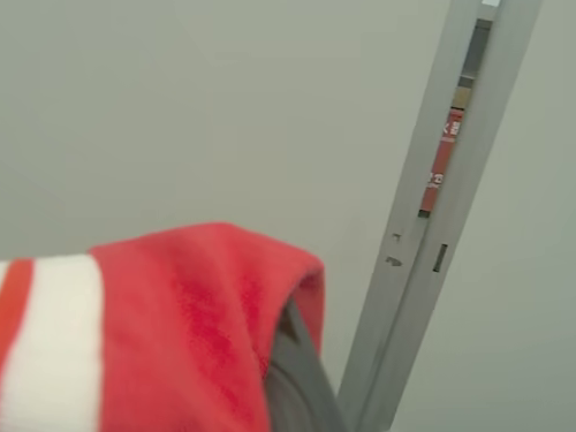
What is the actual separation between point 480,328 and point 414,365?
9.4 cm

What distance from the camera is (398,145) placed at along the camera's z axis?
26.06 inches

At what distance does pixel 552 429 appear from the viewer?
2.567 ft

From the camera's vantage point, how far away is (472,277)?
28.00 inches

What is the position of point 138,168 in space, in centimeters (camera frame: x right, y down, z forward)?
(-17.1, -5.5, 64.3)

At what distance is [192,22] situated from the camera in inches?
23.57

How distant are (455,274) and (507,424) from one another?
23.7cm

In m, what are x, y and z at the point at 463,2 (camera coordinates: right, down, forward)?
(0.178, -0.217, 0.617)

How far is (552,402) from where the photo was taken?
30.31 inches

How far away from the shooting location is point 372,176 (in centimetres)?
66.9

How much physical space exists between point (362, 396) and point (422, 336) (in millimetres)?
113

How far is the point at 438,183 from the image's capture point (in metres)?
0.680

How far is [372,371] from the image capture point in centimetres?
74.6

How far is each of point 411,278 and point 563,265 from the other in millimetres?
177

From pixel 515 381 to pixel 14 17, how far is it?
0.743 metres

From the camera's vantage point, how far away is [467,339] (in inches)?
28.95

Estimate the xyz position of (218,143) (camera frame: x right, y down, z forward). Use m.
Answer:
(-0.079, -0.083, 0.643)

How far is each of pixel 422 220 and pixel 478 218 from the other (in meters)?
0.063
